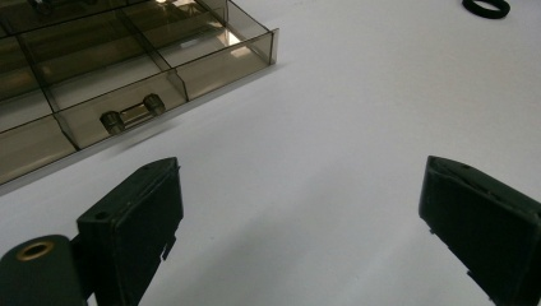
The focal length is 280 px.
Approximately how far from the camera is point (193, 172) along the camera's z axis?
6.36 inches

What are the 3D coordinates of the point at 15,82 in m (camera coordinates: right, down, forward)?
(-0.183, -0.051, 0.198)

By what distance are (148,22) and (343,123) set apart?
18.7cm

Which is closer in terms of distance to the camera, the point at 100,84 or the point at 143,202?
the point at 143,202

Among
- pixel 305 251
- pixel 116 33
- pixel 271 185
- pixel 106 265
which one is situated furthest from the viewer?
pixel 116 33

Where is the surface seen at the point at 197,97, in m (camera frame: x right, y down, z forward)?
(-0.053, -0.040, 0.198)

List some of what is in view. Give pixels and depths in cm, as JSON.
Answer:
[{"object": "box", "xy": [128, 70], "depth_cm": 21.2}]

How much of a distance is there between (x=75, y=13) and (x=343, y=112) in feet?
0.625

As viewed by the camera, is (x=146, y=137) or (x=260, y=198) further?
(x=146, y=137)

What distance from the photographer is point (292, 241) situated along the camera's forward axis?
0.140 metres

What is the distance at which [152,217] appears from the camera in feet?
0.243

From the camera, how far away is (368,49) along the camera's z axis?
246mm

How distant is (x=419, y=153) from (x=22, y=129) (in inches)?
8.80

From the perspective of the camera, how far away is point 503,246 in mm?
63

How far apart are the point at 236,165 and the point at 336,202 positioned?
0.202ft

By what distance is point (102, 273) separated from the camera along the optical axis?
0.061 m

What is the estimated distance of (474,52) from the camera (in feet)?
0.822

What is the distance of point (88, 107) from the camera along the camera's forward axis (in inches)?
5.83
